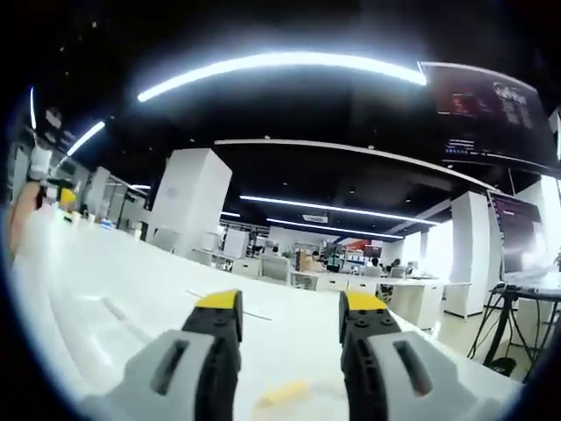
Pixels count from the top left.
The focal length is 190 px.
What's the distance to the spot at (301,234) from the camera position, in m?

5.23 m

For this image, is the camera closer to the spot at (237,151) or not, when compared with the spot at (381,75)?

no

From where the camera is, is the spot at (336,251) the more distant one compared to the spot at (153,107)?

yes

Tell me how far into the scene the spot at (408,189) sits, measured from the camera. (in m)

3.59 m

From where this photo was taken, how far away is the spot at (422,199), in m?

3.83 m

